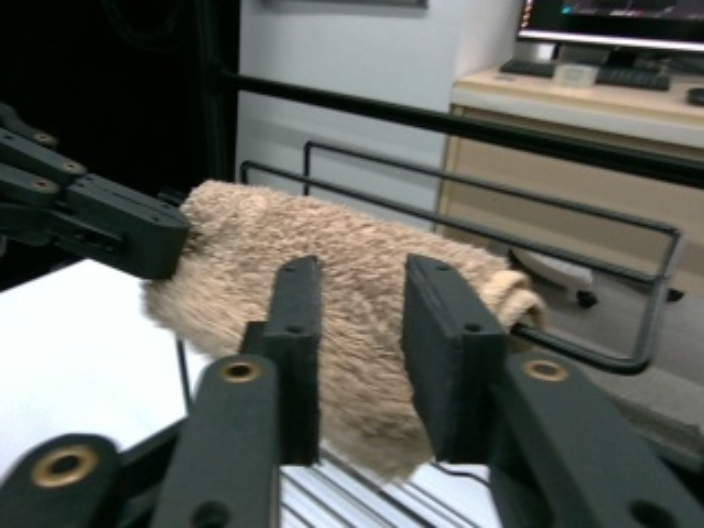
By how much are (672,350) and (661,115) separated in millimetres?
800

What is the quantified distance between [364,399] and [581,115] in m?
1.22

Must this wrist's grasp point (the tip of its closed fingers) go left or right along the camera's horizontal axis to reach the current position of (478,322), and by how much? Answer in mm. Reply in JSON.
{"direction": "right", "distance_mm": 19}

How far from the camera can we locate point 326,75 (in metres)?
1.53

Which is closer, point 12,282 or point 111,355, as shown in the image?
point 111,355

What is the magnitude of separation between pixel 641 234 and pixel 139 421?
49.20 inches

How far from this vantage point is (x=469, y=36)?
4.271 feet

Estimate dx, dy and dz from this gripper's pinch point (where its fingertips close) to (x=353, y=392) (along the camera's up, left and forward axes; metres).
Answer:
(-0.030, 0.001, 0.023)

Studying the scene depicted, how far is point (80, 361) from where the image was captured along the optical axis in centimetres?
47.4

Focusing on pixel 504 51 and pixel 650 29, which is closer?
pixel 650 29

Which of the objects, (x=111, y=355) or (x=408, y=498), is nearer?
(x=408, y=498)

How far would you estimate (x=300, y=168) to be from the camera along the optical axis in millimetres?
1775

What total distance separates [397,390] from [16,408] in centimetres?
44.5

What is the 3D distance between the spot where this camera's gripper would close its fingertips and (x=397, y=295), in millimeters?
25

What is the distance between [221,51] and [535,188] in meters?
1.00

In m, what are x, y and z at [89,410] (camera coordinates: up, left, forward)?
(-0.135, 0.242, 0.422)

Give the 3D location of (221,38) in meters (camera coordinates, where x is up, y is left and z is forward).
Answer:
(0.673, 0.391, 1.396)

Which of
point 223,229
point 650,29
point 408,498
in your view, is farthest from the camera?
point 650,29

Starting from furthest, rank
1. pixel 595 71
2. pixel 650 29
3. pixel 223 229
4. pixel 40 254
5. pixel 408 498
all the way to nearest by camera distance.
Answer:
pixel 40 254 → pixel 650 29 → pixel 595 71 → pixel 408 498 → pixel 223 229

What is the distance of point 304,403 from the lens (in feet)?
0.25

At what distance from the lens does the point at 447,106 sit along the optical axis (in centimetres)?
134.7

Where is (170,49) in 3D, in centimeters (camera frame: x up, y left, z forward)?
(68.7, 58.1, 148.6)

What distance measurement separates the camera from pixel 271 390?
0.208 ft

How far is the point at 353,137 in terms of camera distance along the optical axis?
62.30 inches

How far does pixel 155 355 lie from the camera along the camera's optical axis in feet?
1.61

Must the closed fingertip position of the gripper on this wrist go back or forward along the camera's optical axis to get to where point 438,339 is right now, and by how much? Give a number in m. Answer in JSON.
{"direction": "back", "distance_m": 0.033}
